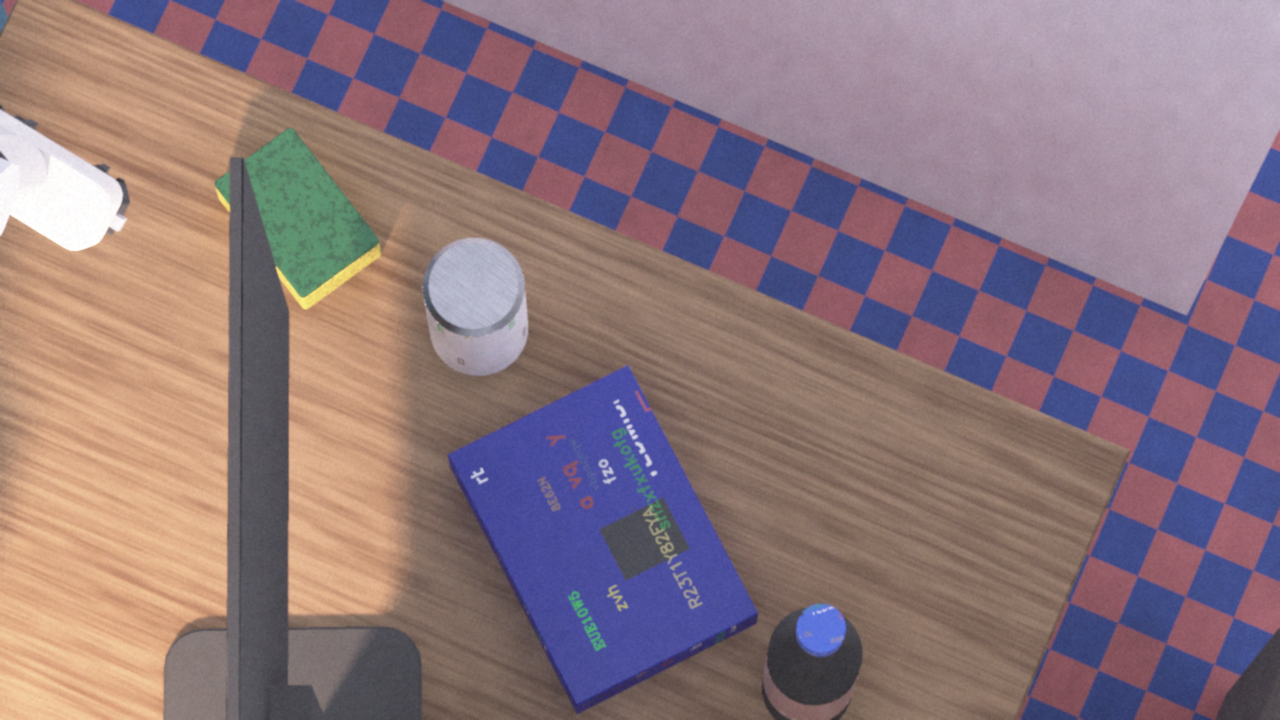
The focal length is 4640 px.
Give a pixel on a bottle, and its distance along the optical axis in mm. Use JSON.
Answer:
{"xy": [811, 665], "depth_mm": 2884}

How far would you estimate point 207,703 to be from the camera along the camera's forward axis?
10.010 ft

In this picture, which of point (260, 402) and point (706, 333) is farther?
point (706, 333)

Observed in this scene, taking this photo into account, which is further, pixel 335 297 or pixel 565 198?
pixel 565 198

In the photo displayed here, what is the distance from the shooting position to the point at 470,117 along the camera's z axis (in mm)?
3876

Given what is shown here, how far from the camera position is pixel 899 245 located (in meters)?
3.852

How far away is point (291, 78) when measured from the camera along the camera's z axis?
388.3 cm

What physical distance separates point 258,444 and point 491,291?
0.308 meters

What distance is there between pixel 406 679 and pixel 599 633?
0.437ft

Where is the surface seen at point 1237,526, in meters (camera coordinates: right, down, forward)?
(0.489, 0.136, 3.799)

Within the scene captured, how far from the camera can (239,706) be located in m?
2.581

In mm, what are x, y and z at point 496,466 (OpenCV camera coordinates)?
(-95, 70, 3058)

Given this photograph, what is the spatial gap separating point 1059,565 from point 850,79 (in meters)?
0.652

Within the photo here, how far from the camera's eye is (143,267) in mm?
3129

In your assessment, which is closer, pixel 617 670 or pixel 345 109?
pixel 617 670

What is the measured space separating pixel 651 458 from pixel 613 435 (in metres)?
0.029

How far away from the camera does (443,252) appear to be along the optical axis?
9.863 ft

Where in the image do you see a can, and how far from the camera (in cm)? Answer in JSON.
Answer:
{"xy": [476, 306], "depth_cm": 299.8}

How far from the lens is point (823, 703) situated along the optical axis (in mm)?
2941
